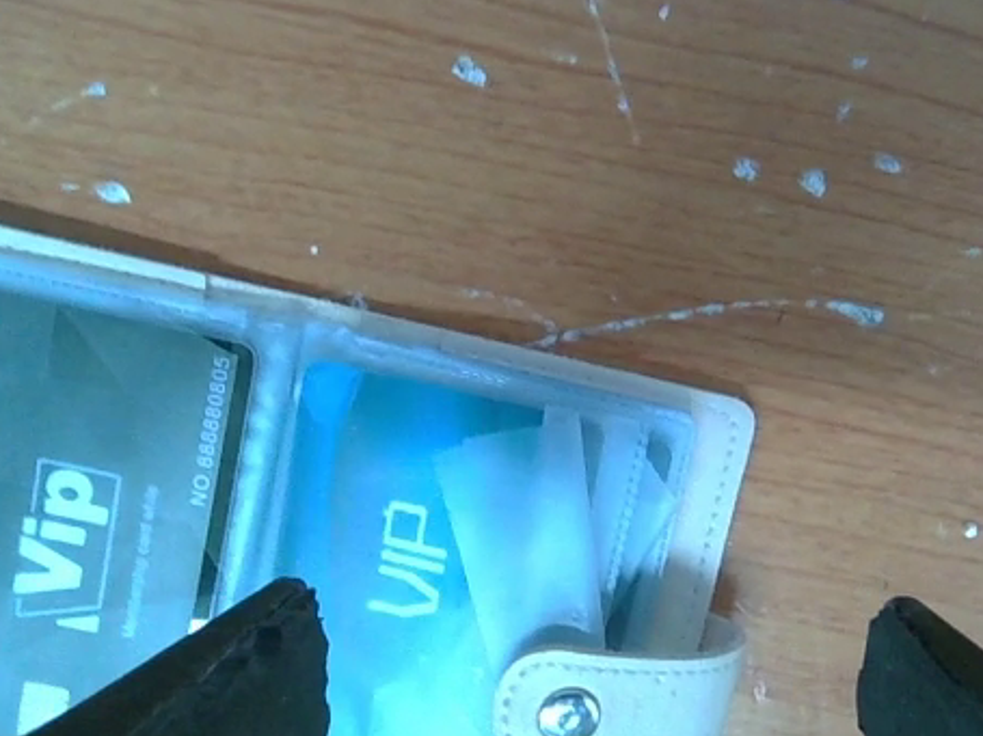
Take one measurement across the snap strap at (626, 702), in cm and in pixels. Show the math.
Physical span: about 4.2 cm
Edges: (492, 721), (734, 688)
Span in pixels = sqrt((734 - 492)^2 + (721 - 688)^2) = 244 px
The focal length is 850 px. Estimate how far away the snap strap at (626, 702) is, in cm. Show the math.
Depth = focal length * physical span / span in pixels = 850 * 4.2 / 244 = 14.6 cm
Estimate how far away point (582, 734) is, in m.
0.134
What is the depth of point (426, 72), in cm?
14.9
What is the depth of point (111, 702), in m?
0.064
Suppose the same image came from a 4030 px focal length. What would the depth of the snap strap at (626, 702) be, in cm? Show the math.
Depth = focal length * physical span / span in pixels = 4030 * 4.2 / 244 = 69.4 cm
